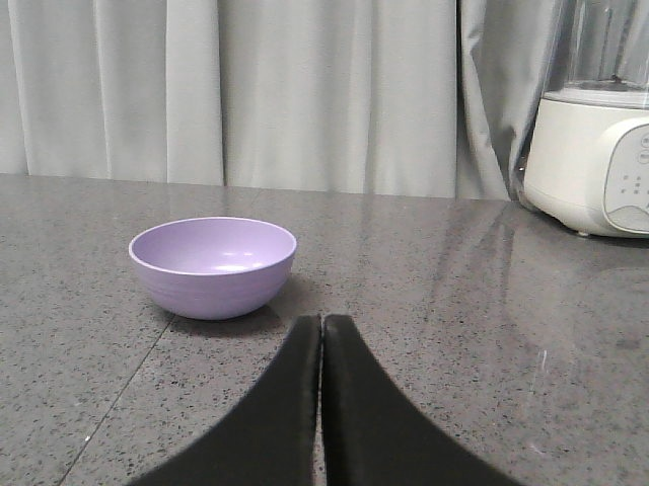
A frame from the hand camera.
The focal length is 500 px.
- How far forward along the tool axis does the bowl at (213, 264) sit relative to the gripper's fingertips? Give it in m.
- 0.323 m
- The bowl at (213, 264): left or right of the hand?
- left
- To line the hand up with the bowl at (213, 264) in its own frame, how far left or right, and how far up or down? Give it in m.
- 0.099 m to the left; 0.130 m down
